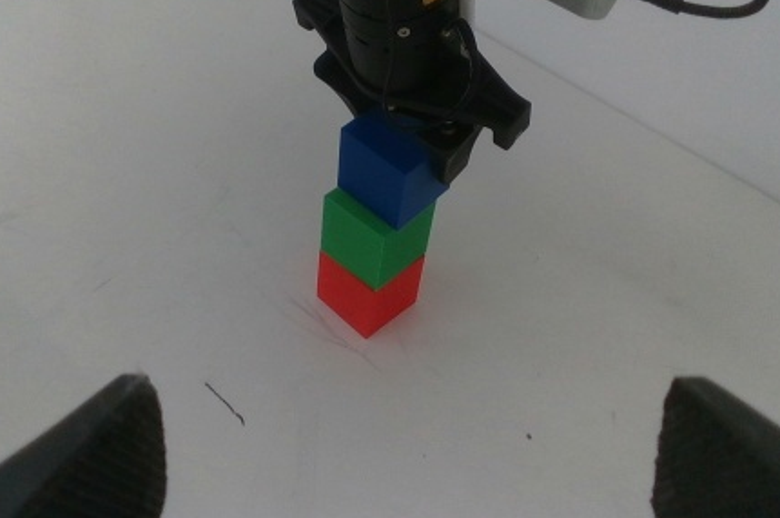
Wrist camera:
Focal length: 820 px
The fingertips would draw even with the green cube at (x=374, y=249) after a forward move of 35cm.
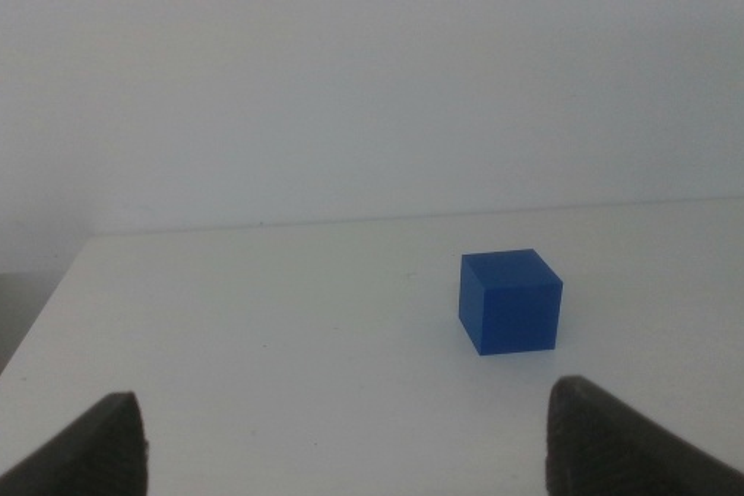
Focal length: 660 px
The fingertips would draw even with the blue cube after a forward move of 29cm.
